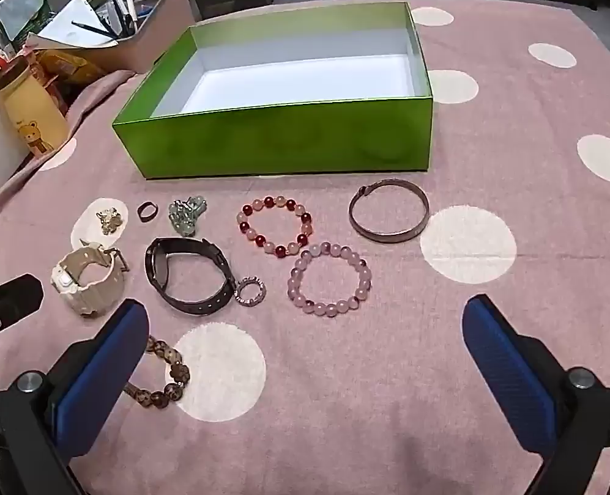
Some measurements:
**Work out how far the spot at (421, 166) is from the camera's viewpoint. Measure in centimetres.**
Its depth is about 29.6 centimetres.

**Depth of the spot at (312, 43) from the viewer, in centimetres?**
The depth is 40.8 centimetres.

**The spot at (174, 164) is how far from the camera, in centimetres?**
Depth: 33.1 centimetres.

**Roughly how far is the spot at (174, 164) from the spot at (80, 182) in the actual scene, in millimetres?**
146 millimetres

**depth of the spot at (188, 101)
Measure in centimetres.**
The camera is 42.2 centimetres from the spot at (188, 101).

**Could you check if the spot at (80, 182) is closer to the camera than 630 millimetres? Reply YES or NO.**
YES

